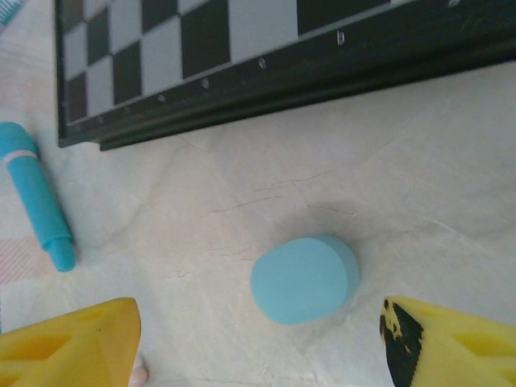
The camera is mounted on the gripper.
Prompt: What's the physical length of the pale blue case? Report lengths in centimeters. A rough figure will do. Just the number.
Response: 6

Prompt: Camera-to-pale blue case range? Report lengths in centimeters. A rough figure will do. Just the number.
Response: 16

Prompt: Tell me the distance between the camera and the tiny pink earbud. Report lengths in centimeters. A rough figure will do. Just the number.
Response: 28

